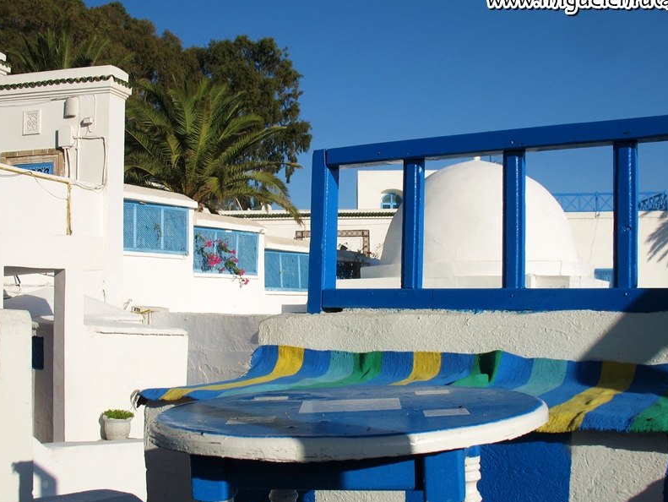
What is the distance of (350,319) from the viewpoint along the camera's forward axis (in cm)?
303

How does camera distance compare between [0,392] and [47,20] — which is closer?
[0,392]

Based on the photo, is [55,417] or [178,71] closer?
[55,417]

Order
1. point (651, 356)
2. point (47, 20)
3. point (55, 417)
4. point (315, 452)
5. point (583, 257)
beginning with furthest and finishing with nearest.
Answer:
point (47, 20)
point (583, 257)
point (55, 417)
point (651, 356)
point (315, 452)

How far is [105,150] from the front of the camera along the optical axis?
12.6 meters

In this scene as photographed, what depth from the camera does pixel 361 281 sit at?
1027 centimetres

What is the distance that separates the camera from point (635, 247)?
8.85 ft

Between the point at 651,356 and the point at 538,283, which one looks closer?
the point at 651,356

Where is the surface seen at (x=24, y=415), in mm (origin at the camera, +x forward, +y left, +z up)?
(4384, 1988, -1055)

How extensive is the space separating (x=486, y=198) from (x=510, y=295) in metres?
8.45

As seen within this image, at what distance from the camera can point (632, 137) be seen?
9.05 feet

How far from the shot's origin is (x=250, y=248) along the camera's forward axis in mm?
17365

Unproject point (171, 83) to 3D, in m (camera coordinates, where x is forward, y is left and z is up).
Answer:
(27.27, 6.46, 6.65)

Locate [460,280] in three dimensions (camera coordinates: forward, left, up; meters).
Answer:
(9.36, -1.75, -0.40)

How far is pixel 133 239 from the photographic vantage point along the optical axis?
13.8 metres

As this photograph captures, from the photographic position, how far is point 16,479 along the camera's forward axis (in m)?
4.34

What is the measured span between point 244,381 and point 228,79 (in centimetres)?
2756

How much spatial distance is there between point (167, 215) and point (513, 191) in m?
12.5

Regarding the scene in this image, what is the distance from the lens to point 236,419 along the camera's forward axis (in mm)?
1570

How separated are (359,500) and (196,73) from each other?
91.8 feet

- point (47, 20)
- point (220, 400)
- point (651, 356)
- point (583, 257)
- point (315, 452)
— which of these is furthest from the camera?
point (47, 20)

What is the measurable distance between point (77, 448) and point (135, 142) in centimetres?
1289

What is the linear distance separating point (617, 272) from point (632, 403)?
764 mm
